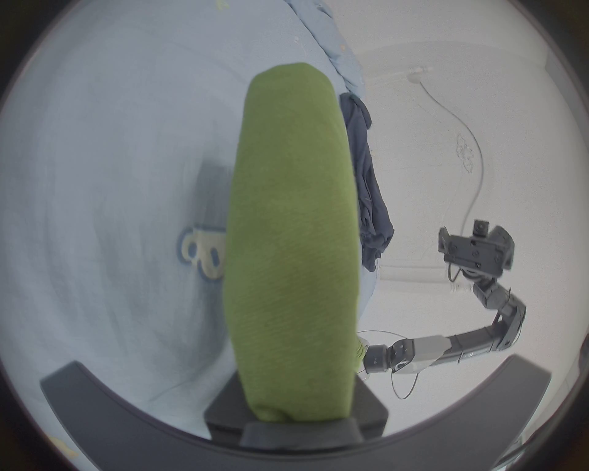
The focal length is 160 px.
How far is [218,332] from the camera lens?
0.095 meters

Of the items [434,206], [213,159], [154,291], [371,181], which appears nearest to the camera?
[154,291]

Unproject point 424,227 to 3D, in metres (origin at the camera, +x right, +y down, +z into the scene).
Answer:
(0.671, -0.039, 0.676)

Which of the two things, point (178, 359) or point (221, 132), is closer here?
point (178, 359)

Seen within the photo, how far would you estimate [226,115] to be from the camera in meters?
0.099

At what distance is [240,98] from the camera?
109mm

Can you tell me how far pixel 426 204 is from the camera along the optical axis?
0.667 meters

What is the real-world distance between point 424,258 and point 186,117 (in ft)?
3.188

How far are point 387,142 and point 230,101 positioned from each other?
999mm

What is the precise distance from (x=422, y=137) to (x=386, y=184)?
36.3 cm

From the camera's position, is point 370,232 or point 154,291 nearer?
point 154,291

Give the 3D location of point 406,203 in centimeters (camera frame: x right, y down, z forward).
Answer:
(59.6, -17.1, 73.0)

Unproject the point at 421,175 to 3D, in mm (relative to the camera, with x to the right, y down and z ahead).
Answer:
(678, -319, 675)

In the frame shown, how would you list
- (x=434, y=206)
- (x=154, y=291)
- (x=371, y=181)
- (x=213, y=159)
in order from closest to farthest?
1. (x=154, y=291)
2. (x=213, y=159)
3. (x=371, y=181)
4. (x=434, y=206)

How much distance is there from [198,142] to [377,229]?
0.434 meters

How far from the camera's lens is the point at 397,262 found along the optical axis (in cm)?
75.4

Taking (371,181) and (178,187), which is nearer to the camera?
(178,187)

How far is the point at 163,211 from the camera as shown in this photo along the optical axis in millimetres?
71

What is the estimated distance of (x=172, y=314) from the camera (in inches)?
2.82

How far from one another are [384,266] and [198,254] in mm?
908

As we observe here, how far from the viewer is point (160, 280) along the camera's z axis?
0.226 feet

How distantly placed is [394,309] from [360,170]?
78.8 cm

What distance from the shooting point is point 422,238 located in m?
0.681
